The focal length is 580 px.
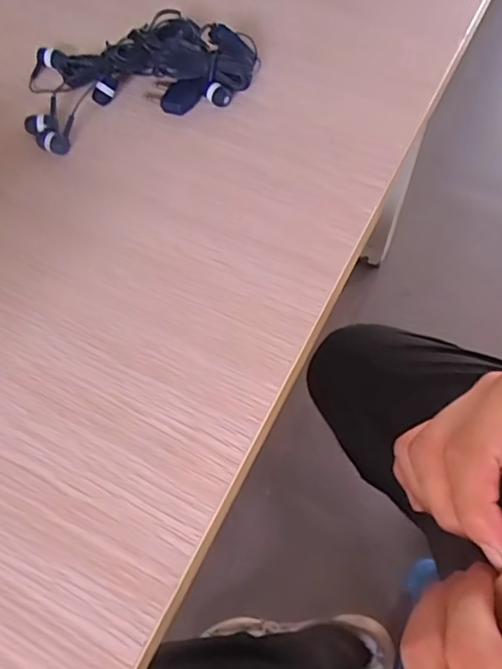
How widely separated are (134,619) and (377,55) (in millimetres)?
341

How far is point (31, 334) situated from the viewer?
274mm

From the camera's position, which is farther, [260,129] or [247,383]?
[260,129]

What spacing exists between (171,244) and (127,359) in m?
0.068

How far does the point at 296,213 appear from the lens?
1.009 ft

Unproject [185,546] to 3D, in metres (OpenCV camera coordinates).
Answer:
(-0.026, 0.083, 0.229)

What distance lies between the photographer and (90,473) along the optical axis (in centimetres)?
24.1

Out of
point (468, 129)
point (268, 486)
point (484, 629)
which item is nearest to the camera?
point (484, 629)

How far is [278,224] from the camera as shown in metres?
0.304

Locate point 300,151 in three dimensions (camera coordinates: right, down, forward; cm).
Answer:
(2.8, -10.4, 32.6)

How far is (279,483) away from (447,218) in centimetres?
63.6

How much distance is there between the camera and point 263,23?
1.247 ft

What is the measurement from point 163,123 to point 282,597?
767mm

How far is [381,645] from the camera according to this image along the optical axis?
31.33 inches

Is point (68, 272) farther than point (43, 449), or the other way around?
point (68, 272)

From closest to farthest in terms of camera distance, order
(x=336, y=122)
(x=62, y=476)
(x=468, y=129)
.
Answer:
(x=62, y=476) → (x=336, y=122) → (x=468, y=129)

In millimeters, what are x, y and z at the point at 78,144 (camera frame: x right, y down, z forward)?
(-101, -111, 332)

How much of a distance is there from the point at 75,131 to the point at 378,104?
182mm

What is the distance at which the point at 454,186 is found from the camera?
1176mm

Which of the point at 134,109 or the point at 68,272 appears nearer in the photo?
the point at 68,272

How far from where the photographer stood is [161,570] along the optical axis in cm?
22.4

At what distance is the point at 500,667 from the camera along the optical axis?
188 millimetres

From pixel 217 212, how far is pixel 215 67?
99 millimetres
